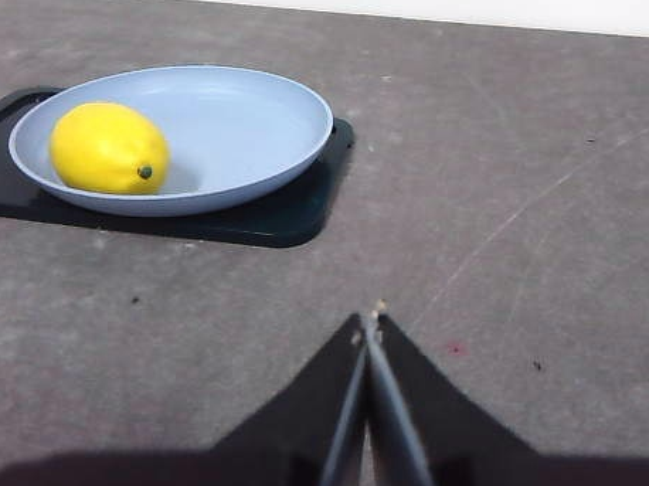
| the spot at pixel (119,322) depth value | 32 cm |
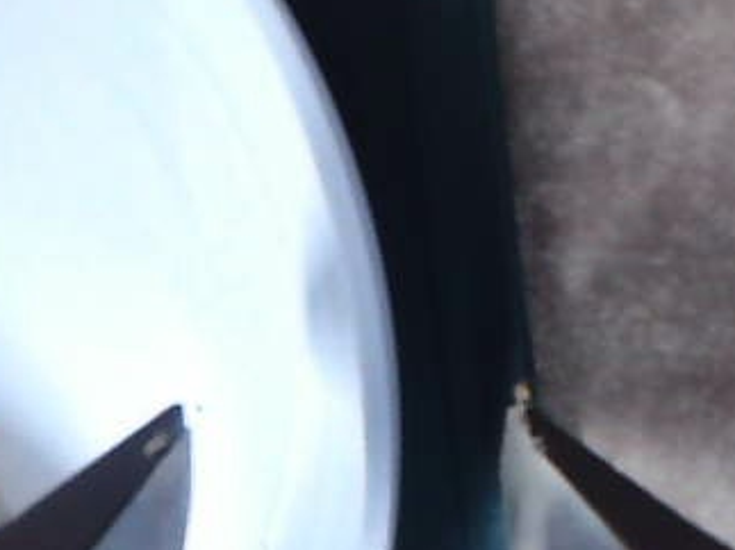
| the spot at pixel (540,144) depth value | 14 cm |
